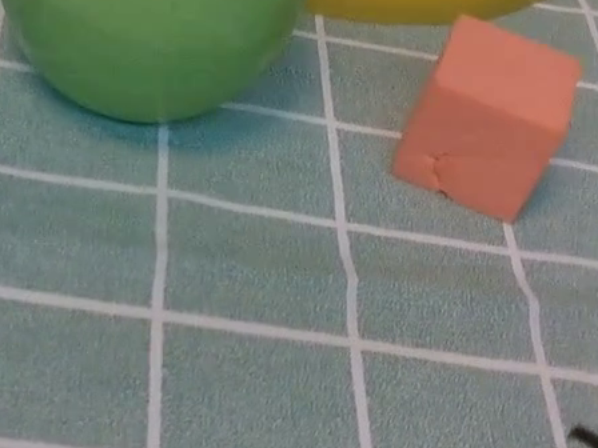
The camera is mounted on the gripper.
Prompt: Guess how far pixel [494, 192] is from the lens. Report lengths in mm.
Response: ~332 mm

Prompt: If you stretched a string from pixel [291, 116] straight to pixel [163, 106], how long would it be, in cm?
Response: ~5 cm

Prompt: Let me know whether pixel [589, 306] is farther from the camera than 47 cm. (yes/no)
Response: No

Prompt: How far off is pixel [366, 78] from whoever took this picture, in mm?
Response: ~364 mm

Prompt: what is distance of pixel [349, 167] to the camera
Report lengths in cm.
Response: ~33 cm

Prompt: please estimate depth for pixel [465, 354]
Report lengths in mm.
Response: ~298 mm

